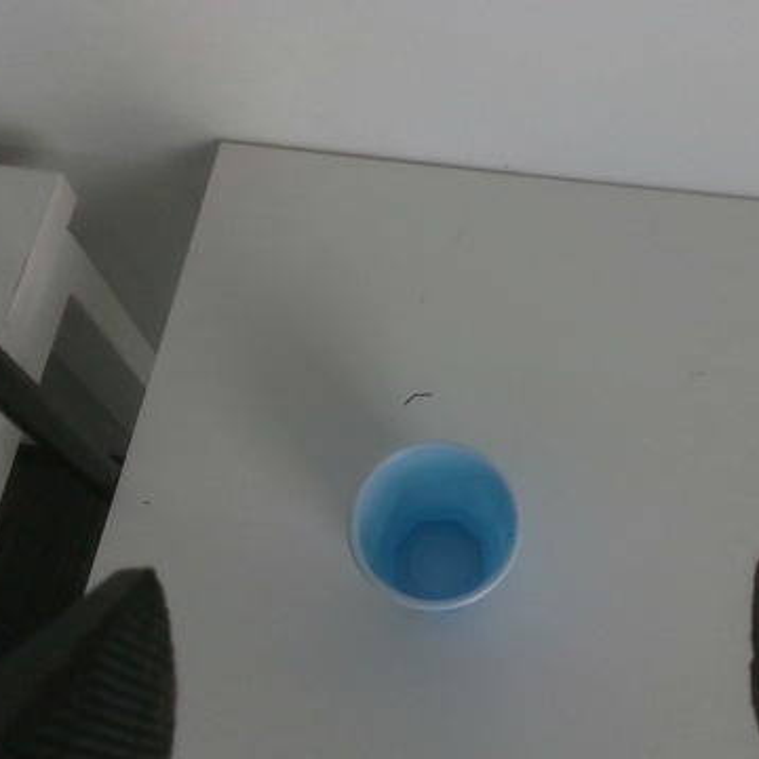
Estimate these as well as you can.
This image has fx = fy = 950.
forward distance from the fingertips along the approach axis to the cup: 31.1 centimetres
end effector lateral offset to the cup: left by 0.8 centimetres
